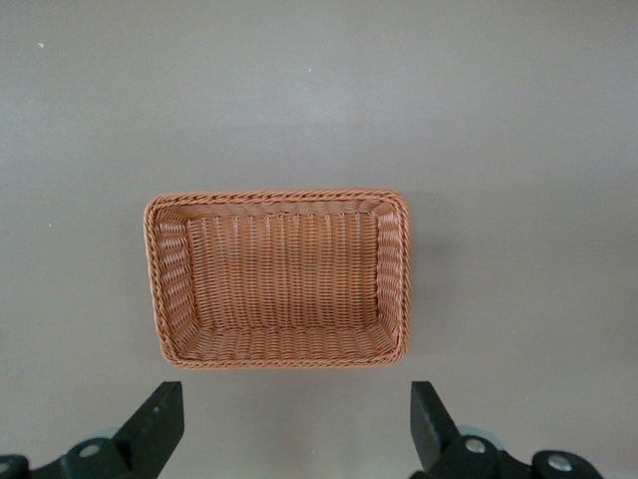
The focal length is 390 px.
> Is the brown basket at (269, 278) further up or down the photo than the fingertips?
up
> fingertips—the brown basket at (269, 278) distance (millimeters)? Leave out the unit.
402
